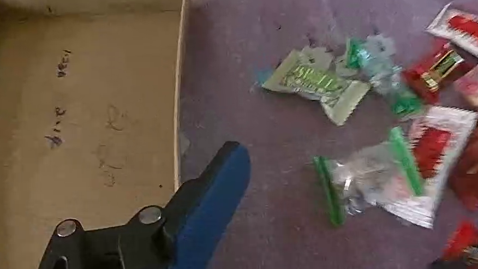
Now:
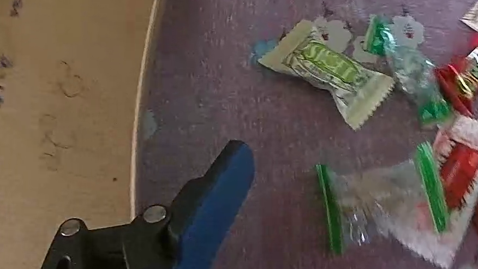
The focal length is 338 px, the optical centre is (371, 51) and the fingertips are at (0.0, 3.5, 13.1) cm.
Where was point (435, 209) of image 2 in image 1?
[411, 180]
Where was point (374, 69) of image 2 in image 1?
[353, 79]
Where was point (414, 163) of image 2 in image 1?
[387, 144]
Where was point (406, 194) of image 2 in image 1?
[384, 169]
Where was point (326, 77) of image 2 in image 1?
[313, 89]
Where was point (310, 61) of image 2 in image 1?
[300, 79]
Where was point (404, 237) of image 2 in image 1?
[389, 205]
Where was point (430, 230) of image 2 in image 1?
[409, 197]
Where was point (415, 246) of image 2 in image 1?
[400, 211]
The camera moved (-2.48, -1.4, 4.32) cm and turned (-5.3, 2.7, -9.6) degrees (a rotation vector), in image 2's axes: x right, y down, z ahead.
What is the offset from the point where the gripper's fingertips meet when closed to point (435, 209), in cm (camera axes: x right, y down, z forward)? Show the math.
In image 1: (411, 180)
Lens distortion: too large to triangulate
Depth by eye ≈ 12.8 cm
Right of the camera ≈ 2.6 cm
Down from the camera ≈ 6.6 cm
Offset = (right, down, depth) - fingertips = (2.6, 6.6, 12.8) - (0.0, 3.5, 13.1) = (2.6, 3.1, -0.3) cm
Between the fingers? no
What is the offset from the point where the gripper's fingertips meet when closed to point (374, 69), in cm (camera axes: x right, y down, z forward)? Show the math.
In image 1: (353, 79)
Lens distortion: small
With the camera's turn undone = (353, 79) rotated by (5.3, -2.7, 9.6) degrees = (335, 43)
Parallax in x = 335 - 374 = -39 px
Pixels from centre = 335 - 371 = -36 px
Depth = (focal length * move right - pixels from centre * move ahead) / parallax = (338 * (-2.48) - (-36) * 4.32) / (-39) = (-838.24 - (-155.52)) / (-39) = -682.72 / (-39) = 17.5 cm
Right of the camera = (x - centre x) * depth / focal length = (374 - 371) * 17.5 / 338 = 0.2 cm
Down from the camera = (y - centre y) * depth / focal length = (69 - 51) * 17.5 / 338 = 0.9 cm
Offset = (right, down, depth) - fingertips = (0.2, 0.9, 17.5) - (0.0, 3.5, 13.1) = (0.2, -2.6, 4.4) cm
Between the fingers? no
